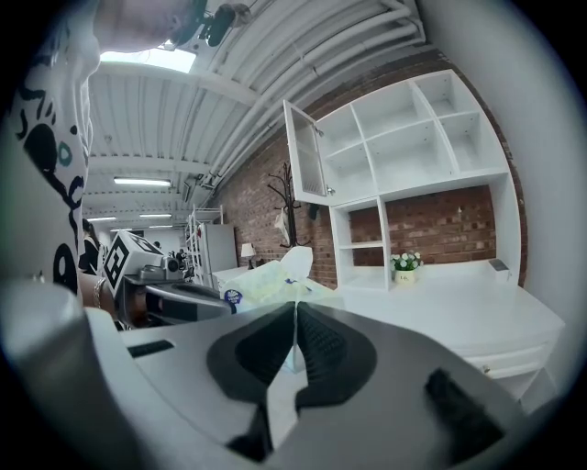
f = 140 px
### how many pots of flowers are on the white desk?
just one

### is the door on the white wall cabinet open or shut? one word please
open

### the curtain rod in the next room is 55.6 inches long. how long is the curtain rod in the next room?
the curtain rod in the next room is 55.6 inches long.

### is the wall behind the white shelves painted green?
no, it's a reddish-brown brick wall.

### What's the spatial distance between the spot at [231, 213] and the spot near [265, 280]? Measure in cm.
282.4 cm.

